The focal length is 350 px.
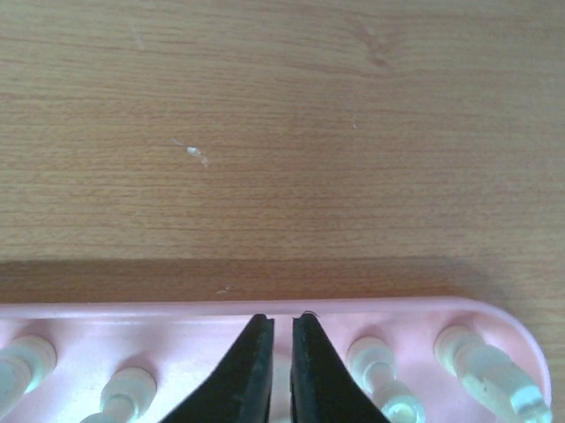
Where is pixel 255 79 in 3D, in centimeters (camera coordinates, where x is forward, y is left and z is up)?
(11.3, 0.9, 4.3)

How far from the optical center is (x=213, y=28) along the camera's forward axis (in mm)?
111

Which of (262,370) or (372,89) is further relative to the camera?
(372,89)

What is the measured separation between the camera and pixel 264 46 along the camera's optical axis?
0.112m

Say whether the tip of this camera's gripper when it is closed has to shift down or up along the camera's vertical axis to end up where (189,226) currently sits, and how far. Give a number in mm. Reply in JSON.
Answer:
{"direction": "up", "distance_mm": 28}

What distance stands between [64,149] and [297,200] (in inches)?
3.08

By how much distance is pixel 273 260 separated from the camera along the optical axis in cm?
12.0

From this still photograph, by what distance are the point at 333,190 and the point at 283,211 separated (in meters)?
0.018

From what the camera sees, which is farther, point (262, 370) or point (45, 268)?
point (45, 268)

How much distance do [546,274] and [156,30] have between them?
162 mm

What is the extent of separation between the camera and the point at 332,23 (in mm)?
113

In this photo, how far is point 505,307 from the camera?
0.127 metres

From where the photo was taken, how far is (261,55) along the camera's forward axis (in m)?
0.113

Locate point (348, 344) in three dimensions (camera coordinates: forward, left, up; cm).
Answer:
(12.2, -2.3, -4.7)

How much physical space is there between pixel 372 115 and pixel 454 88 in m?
0.030

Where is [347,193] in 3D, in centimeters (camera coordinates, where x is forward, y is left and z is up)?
(11.9, -2.2, 0.6)

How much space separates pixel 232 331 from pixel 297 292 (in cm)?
2.6

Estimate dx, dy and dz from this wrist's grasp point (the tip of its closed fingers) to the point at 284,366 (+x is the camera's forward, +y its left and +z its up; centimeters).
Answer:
(2.6, 0.0, -2.1)

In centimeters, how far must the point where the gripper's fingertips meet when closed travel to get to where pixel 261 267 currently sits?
3.0

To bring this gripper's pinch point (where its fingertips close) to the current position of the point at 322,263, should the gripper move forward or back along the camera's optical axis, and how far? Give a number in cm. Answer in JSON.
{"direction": "forward", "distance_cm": 2.6}

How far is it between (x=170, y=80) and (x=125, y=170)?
0.033 meters

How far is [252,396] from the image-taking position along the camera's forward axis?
0.201 feet

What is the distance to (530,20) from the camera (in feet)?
0.384

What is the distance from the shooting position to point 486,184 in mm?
122
